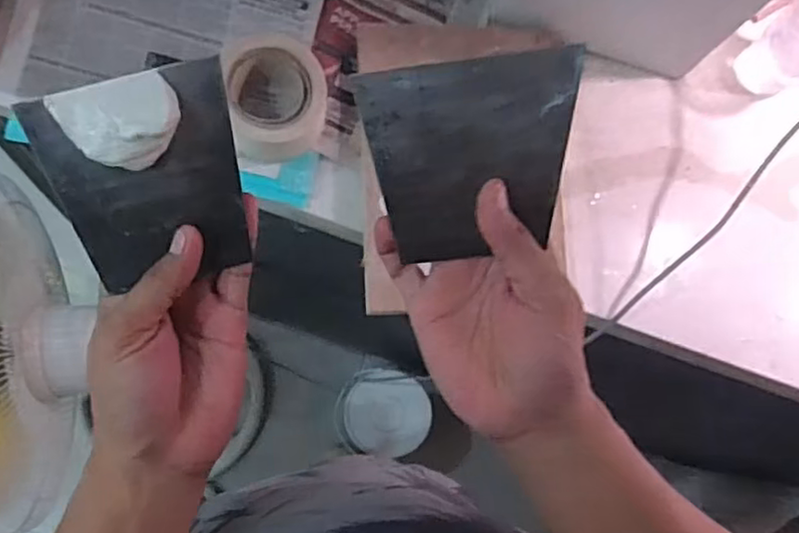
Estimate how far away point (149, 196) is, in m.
0.309
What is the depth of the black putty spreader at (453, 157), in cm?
33.4
